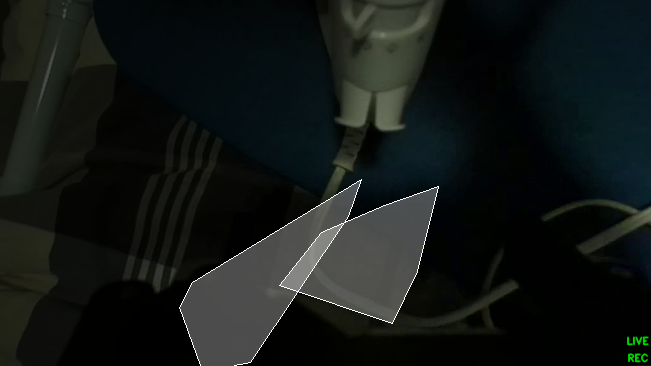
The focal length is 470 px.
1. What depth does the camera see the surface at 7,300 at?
roughly 33.2 centimeters
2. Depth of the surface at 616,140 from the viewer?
roughly 29.0 centimeters
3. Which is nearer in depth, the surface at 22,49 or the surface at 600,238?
the surface at 600,238
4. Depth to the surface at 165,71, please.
roughly 30.5 centimeters
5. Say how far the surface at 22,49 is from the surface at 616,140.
roughly 43.6 centimeters
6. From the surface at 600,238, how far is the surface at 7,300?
roughly 40.3 centimeters
